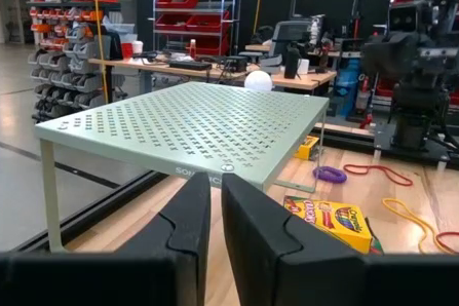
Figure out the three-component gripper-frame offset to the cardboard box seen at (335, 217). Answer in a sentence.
Getting the fingertips onto the cardboard box seen at (335, 217) requires moving 173 millimetres right, 183 millimetres down and 254 millimetres forward.
